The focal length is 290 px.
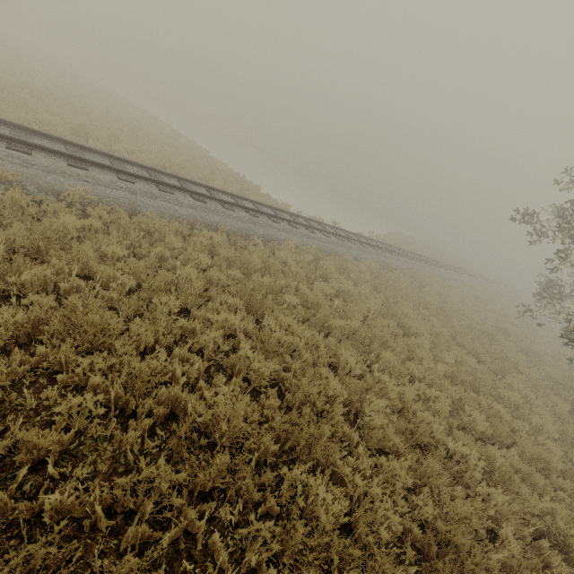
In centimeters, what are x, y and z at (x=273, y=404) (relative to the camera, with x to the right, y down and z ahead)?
(-20, 186, 452)

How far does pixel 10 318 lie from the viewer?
3424 millimetres

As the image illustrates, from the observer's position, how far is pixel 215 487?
3262 millimetres

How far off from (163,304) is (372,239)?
61.4 feet

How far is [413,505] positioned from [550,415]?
7871mm

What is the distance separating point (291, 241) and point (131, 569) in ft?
34.6

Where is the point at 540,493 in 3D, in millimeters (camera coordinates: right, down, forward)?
(5111, 4170, 5789)

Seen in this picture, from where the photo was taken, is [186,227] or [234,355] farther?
[186,227]

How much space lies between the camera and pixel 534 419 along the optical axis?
7.47 m

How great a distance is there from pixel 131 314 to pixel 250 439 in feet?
10.2

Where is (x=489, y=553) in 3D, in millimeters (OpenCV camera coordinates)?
(2863, 3777, 4062)

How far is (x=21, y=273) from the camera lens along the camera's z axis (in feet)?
14.2

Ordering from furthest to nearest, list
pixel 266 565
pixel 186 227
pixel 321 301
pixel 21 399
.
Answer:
pixel 186 227 > pixel 321 301 > pixel 21 399 > pixel 266 565

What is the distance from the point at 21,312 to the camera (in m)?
3.80

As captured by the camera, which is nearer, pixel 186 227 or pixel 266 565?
pixel 266 565

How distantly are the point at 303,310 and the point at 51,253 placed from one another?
209 inches

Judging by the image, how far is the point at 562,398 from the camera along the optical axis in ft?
32.2

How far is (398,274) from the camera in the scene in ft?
49.1

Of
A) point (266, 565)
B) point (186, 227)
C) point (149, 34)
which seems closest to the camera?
point (266, 565)

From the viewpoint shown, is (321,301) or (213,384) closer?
(213,384)

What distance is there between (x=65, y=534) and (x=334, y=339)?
18.3 ft

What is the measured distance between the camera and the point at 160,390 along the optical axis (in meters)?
3.72
